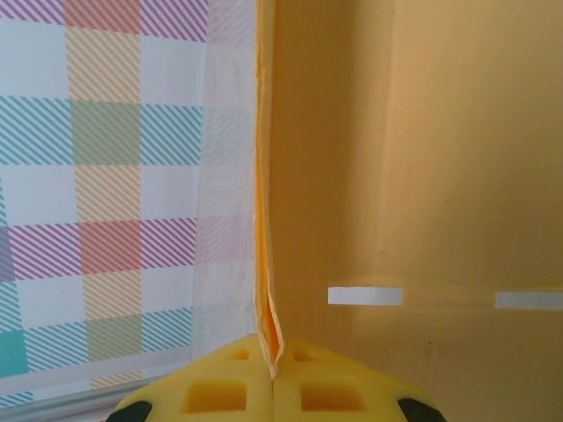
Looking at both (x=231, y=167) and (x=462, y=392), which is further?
(x=231, y=167)

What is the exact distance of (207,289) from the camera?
54.6 centimetres

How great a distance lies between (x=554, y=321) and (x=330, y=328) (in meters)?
0.05

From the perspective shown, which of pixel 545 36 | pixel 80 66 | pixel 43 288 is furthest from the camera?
pixel 43 288

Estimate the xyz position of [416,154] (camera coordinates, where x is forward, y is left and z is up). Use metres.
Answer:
(0.096, -0.033, 0.014)

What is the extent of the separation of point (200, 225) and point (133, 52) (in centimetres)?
24.8

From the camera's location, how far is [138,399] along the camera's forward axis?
0.06 meters

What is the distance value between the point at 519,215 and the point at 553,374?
0.04 m

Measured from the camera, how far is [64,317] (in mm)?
607

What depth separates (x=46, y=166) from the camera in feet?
1.69

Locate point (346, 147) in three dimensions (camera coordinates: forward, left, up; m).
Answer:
(0.095, -0.016, 0.015)

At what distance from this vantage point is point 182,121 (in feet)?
1.84

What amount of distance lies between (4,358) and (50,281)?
0.15 m

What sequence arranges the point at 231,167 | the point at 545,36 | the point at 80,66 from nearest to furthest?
the point at 545,36 → the point at 231,167 → the point at 80,66

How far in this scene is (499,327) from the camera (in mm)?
97

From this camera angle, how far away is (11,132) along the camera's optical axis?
48.2 cm

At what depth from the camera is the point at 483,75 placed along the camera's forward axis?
0.302ft

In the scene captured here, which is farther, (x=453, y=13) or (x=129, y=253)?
(x=129, y=253)

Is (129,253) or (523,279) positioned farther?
(129,253)

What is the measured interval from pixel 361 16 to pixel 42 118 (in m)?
0.52

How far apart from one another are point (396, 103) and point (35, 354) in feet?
2.35

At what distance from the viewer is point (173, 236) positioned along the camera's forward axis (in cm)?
62.4

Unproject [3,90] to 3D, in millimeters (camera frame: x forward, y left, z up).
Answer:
(462, 338, 146)
